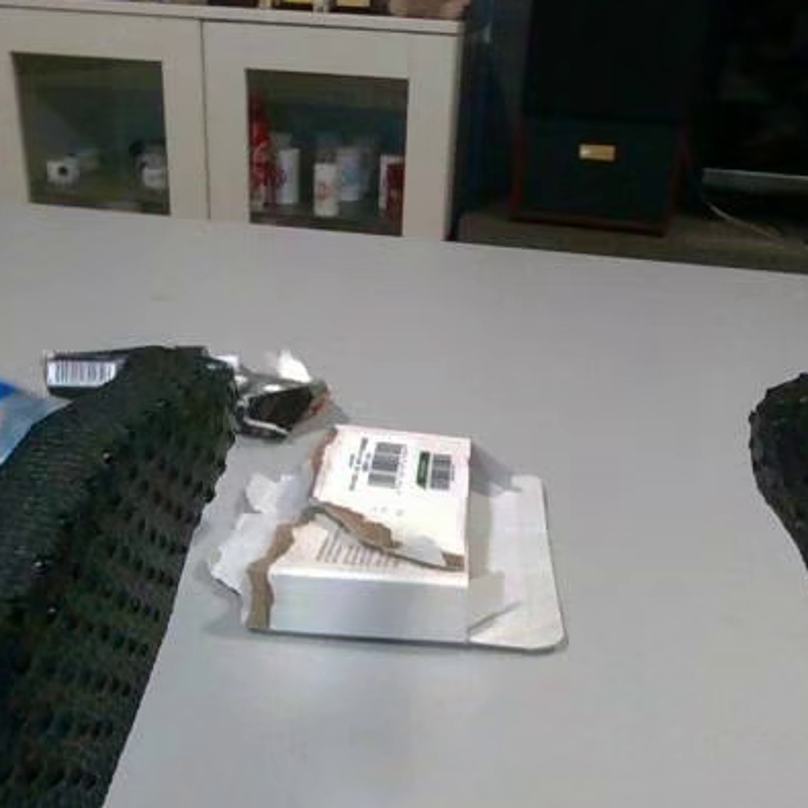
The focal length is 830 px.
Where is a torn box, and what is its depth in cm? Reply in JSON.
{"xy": [338, 553], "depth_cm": 26.7}
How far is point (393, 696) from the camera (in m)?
0.236
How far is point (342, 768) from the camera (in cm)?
21.2
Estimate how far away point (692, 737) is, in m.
0.228
